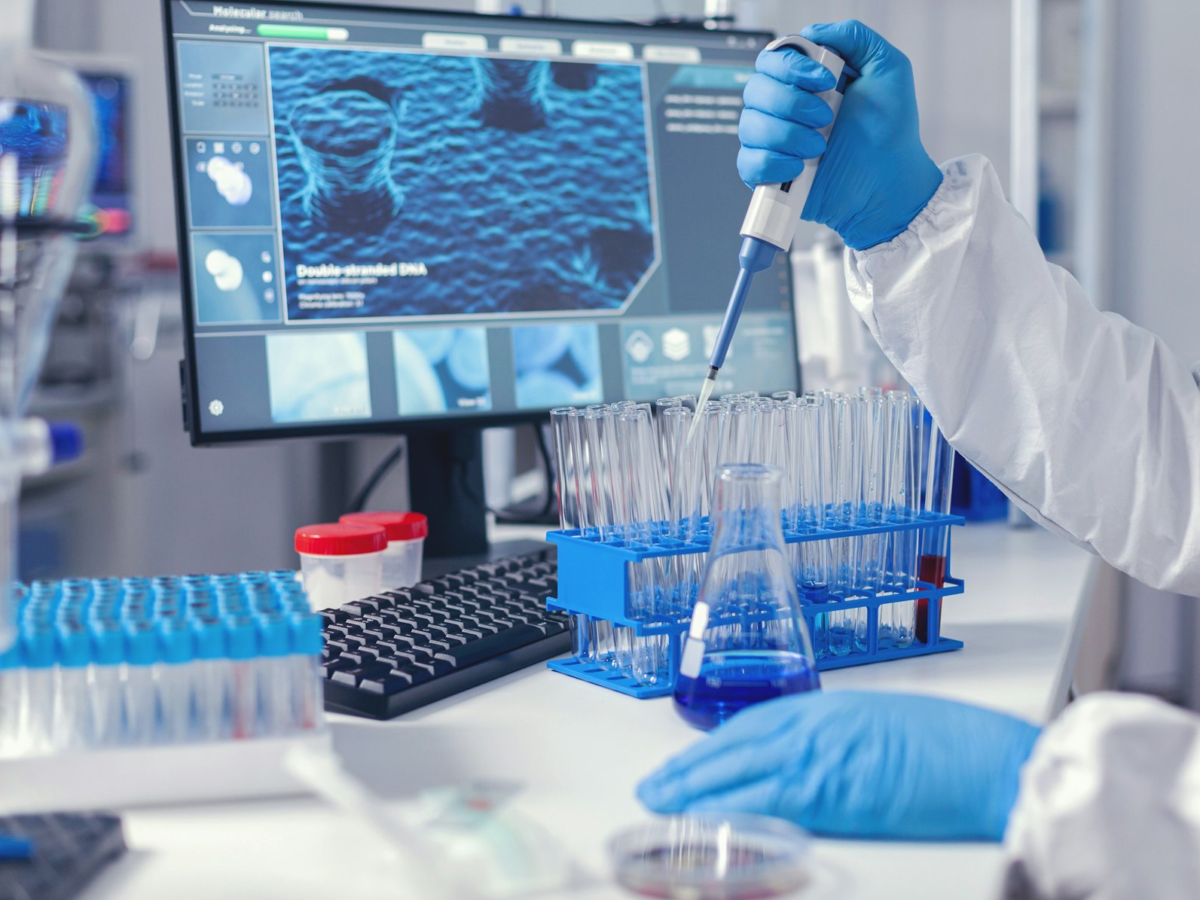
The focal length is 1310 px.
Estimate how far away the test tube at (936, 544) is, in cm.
106.5
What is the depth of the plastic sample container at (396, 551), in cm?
119.0
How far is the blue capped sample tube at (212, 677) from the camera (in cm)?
71.3
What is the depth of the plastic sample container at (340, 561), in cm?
112.7
